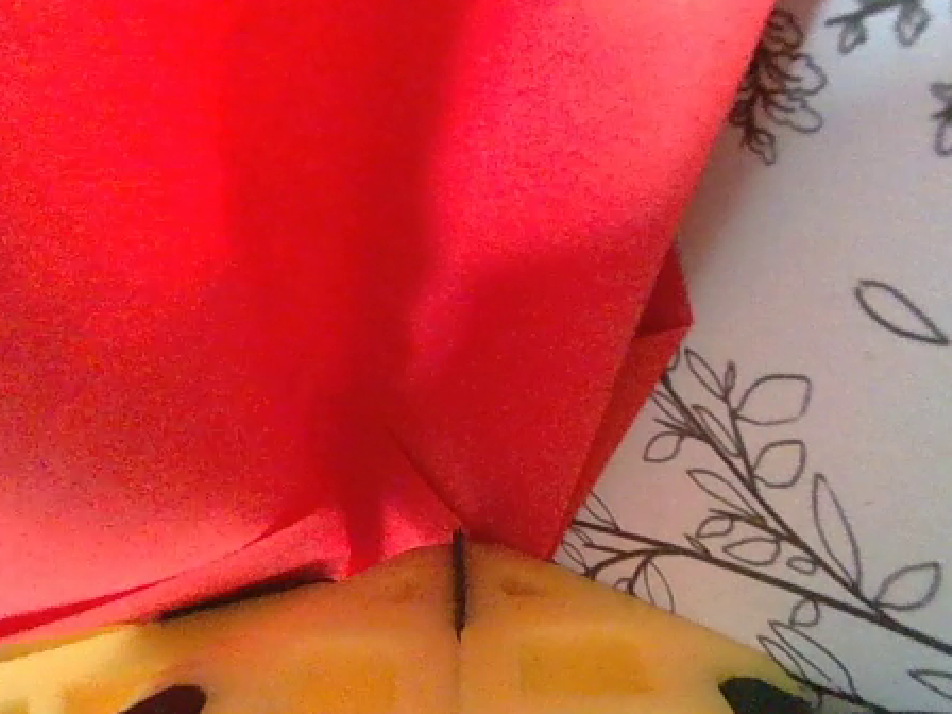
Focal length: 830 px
my fingertips and the paper plane at (317,122), less than 2 cm apart? Write 1 for yes and 0 for no.
0
